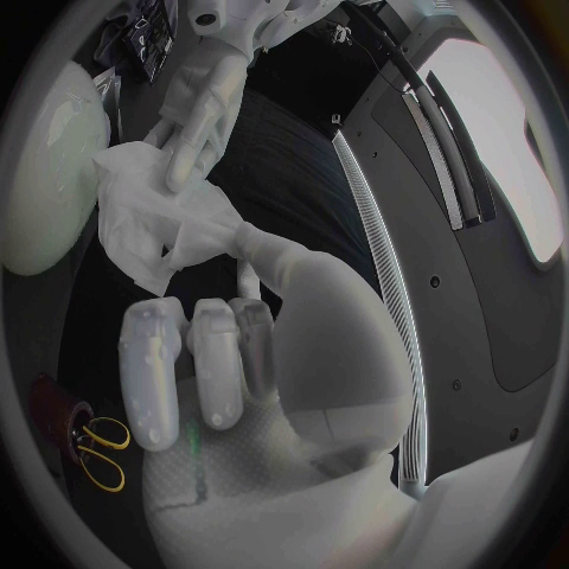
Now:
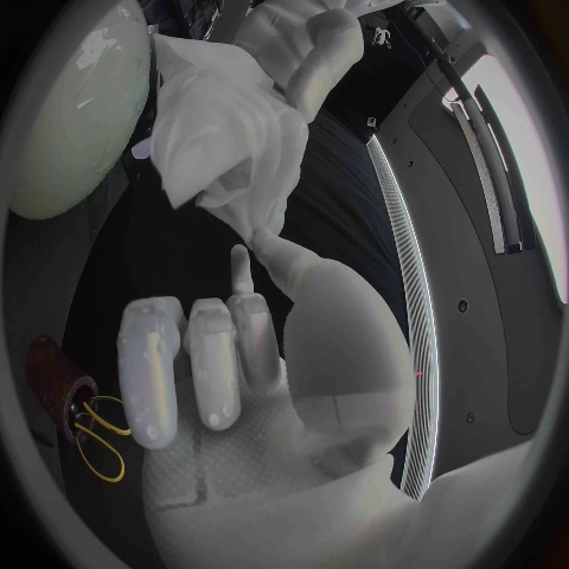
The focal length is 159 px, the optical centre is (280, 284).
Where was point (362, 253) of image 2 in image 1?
[331, 247]
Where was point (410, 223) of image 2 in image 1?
[378, 212]
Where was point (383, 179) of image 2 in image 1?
[350, 173]
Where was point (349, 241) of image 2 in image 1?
[317, 238]
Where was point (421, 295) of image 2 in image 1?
[394, 278]
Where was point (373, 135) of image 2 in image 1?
[338, 131]
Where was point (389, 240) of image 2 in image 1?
[359, 231]
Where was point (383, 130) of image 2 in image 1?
[347, 126]
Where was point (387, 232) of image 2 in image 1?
[356, 225]
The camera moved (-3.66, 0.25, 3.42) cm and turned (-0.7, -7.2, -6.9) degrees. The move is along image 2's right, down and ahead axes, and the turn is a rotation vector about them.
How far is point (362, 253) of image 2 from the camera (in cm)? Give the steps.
Same point in image 1: (331, 247)
Lens distortion: too large to triangulate
Depth ≈ 102.2 cm
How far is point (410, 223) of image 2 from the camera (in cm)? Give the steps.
Same point in image 1: (378, 212)
Lens distortion: too large to triangulate
Depth ≈ 123.7 cm
